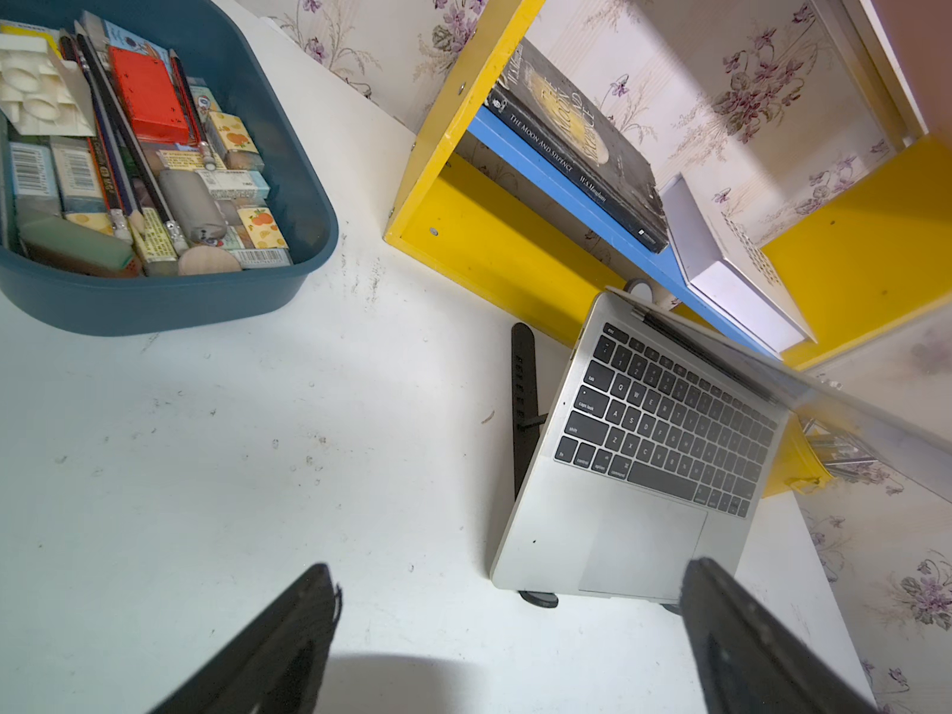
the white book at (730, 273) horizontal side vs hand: right
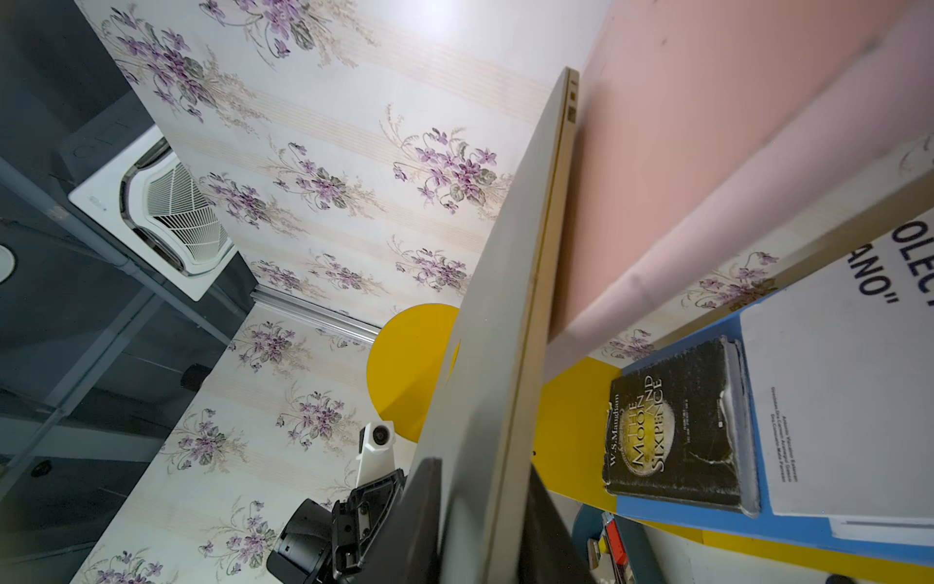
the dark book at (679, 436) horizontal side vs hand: right
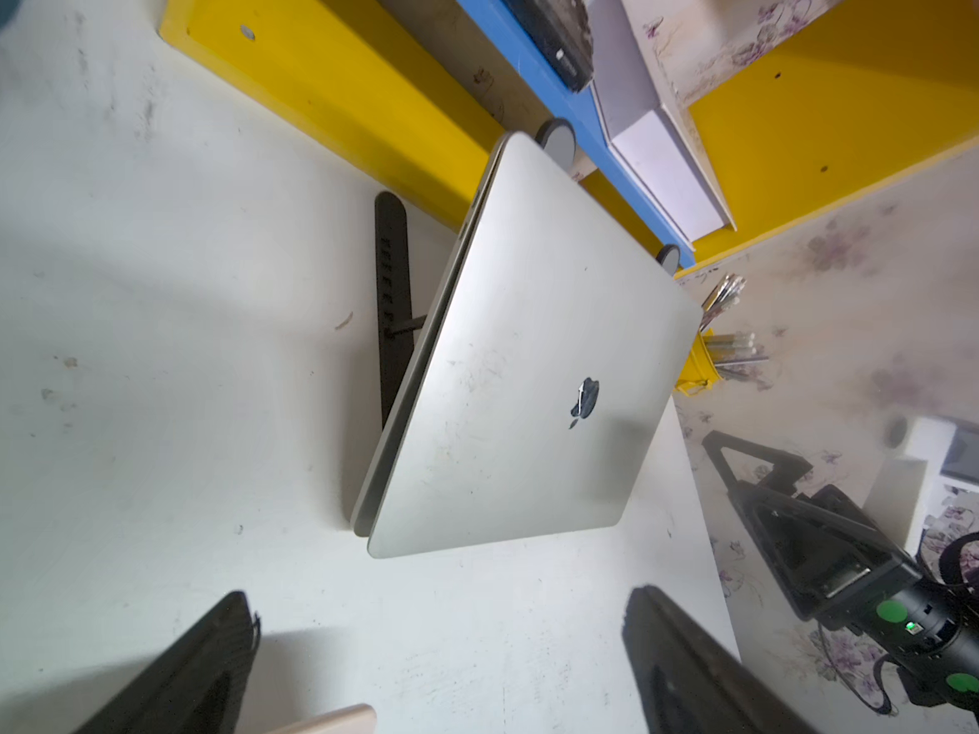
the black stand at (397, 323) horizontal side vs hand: left
